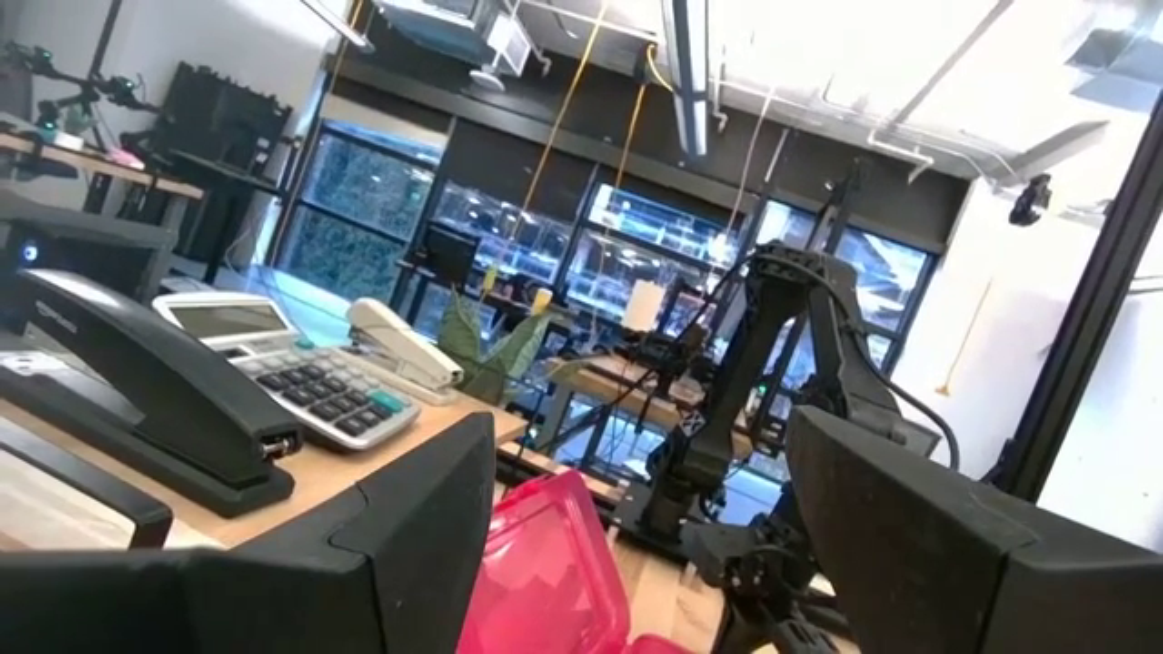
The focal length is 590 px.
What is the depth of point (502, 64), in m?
3.905
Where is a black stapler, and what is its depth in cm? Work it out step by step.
Pixel: (175, 415)
Edges: (113, 455), (181, 330)
Apparent size = sqrt((181 - 113)^2 + (455 - 330)^2) = 142 px
Actual size: about 5.9 cm
Depth = focal length * actual size / apparent size = 590 * 5.9 / 142 = 24.5 cm
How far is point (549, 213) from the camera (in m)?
3.956
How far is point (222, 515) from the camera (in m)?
0.238
